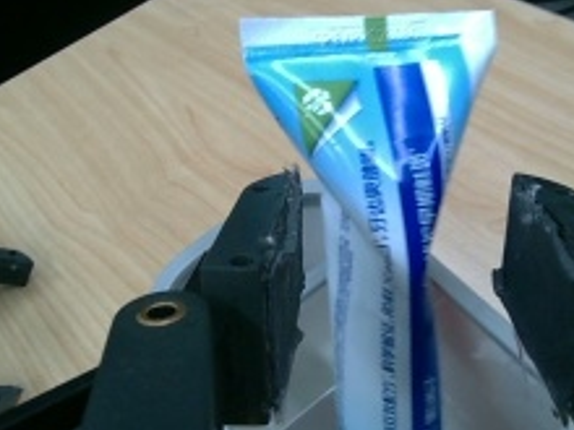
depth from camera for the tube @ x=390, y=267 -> About 0.121 metres from the camera.
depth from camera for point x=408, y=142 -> About 0.118 metres from the camera.
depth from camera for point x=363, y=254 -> About 0.129 metres from the camera.
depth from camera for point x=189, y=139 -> About 0.384 metres from the camera.
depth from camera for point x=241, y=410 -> About 0.083 metres from the camera.
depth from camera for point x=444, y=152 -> About 0.120 metres from the camera.
